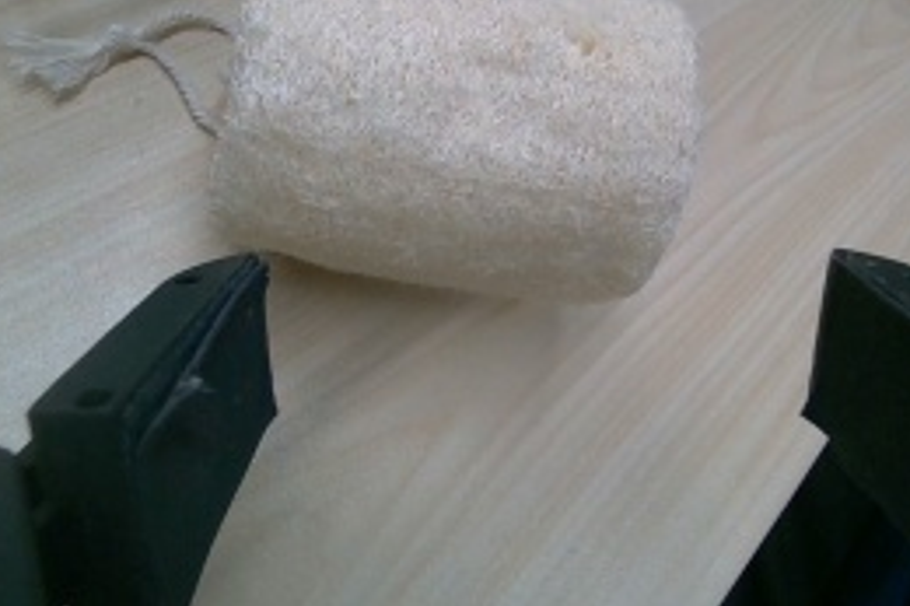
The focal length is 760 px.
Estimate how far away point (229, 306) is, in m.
0.086
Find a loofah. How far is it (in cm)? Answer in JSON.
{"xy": [456, 124], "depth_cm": 12.7}
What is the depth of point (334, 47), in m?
0.123
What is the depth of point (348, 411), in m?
0.152
